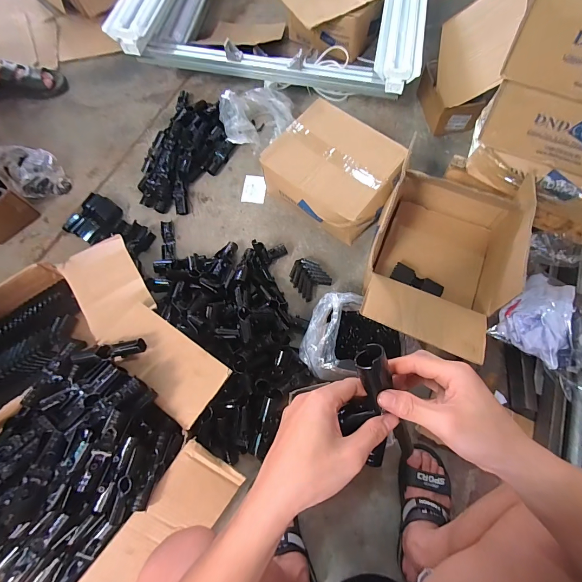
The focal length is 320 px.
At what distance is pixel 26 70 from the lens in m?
1.159

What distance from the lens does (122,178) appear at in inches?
40.89

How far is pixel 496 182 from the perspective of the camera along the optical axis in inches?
28.43

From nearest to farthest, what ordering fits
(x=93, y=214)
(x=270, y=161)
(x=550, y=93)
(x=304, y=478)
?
(x=304, y=478) < (x=550, y=93) < (x=270, y=161) < (x=93, y=214)

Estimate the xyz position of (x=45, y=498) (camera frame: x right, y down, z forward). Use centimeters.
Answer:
(-38.1, 32.8, 52.4)

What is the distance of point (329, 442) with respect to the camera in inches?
10.29

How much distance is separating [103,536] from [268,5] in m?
1.759

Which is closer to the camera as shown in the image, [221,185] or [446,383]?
[446,383]

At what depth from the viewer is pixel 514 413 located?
704mm

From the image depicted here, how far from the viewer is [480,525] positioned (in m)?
0.398

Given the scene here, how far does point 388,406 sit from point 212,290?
1.981ft

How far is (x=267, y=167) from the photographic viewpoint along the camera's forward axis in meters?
0.859

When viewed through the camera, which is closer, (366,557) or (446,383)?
(446,383)

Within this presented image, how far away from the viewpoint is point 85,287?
745mm

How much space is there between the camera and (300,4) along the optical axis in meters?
1.090

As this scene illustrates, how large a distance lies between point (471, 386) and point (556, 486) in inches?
3.72

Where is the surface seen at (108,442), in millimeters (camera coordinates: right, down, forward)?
(-297, 251, 546)

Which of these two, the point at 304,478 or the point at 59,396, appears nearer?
the point at 304,478

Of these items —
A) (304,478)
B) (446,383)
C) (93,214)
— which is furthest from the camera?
(93,214)

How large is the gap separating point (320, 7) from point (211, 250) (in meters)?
0.878

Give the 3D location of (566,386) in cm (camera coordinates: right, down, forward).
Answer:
(60.9, 21.1, 63.8)

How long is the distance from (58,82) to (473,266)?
142.8cm

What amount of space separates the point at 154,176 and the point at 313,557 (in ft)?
3.402
